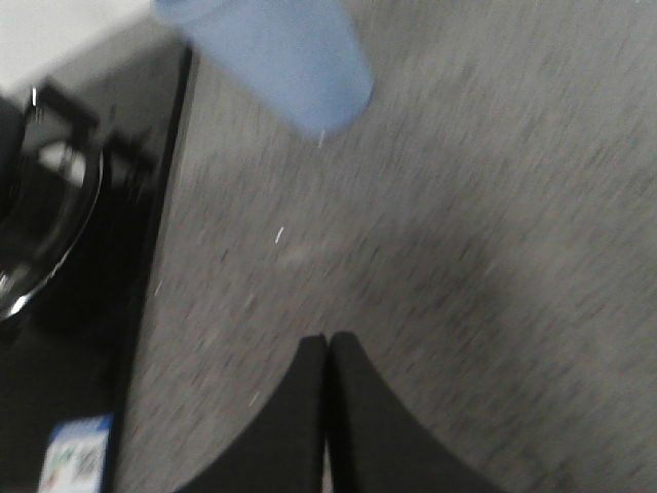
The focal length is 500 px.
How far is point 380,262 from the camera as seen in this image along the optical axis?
0.759 feet

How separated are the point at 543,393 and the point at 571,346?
19 millimetres

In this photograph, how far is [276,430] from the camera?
0.08 m

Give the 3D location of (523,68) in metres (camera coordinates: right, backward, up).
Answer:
(0.092, -0.246, 0.081)

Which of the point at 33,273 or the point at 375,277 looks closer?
the point at 375,277

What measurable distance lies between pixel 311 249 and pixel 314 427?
0.593 ft

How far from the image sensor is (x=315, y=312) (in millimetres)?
235

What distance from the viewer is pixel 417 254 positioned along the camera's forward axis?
0.22 metres

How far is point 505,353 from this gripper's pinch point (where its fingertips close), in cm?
9.3

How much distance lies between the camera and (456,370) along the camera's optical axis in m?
0.19

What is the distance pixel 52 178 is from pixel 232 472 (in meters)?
0.38

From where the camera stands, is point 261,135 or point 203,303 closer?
point 203,303

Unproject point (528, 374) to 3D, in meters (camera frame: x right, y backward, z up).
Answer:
(0.069, -0.178, -0.049)

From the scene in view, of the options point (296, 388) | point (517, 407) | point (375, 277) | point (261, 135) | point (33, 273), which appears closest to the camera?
point (296, 388)

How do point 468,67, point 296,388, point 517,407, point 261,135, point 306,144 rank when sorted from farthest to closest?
point 261,135, point 306,144, point 468,67, point 517,407, point 296,388

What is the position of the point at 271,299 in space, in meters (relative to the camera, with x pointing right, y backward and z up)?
(-0.031, -0.253, -0.032)

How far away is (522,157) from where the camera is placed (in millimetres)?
221

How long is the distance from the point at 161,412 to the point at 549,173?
0.21m

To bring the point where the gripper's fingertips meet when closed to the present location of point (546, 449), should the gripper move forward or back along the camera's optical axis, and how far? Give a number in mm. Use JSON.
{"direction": "forward", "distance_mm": 47}

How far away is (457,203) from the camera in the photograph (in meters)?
0.23

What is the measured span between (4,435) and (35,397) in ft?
0.09

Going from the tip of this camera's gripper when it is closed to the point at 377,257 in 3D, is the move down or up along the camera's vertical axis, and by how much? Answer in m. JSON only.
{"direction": "up", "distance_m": 0.022}

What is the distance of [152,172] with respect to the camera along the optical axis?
357 mm

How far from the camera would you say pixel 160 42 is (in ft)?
1.56

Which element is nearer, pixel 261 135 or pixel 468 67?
pixel 468 67

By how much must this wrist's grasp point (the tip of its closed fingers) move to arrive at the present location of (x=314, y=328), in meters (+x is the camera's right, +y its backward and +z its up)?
(-0.009, -0.114, -0.011)

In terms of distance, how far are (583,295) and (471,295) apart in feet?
0.13
